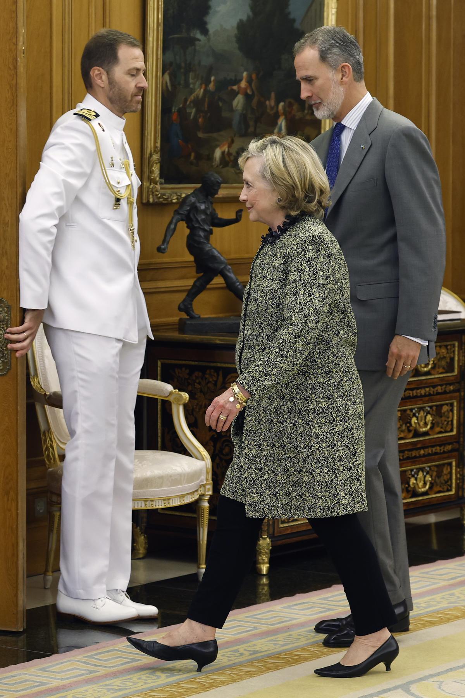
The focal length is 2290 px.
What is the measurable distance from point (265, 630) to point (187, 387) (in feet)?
8.38

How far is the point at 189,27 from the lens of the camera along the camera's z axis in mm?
10969

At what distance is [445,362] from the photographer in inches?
444

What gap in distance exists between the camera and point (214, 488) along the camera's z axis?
10.3 meters

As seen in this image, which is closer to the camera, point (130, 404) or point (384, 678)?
point (384, 678)

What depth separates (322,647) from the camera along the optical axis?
24.7ft

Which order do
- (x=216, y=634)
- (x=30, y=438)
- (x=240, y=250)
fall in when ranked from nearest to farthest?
(x=216, y=634)
(x=30, y=438)
(x=240, y=250)

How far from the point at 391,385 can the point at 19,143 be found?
1487mm

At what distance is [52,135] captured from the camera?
26.4ft

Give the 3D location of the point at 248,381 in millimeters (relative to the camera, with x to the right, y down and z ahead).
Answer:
(45, 90, 6301)

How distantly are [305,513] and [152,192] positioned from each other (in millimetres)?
4596

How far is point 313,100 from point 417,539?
13.2ft

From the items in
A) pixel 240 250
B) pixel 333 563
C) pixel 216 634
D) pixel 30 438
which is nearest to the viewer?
pixel 333 563

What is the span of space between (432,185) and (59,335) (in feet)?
4.84

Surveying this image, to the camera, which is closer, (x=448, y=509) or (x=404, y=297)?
(x=404, y=297)

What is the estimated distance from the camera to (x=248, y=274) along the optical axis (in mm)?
12164

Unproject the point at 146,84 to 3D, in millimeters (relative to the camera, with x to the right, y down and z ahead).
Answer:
(-316, -969, 8375)

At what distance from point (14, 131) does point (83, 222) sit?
19.0 inches

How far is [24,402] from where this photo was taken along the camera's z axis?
25.8 ft

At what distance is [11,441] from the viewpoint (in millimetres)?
7805

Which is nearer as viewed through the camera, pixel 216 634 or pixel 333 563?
pixel 333 563

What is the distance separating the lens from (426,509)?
36.8ft

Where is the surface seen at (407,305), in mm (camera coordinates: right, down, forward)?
(555, -137, 7238)
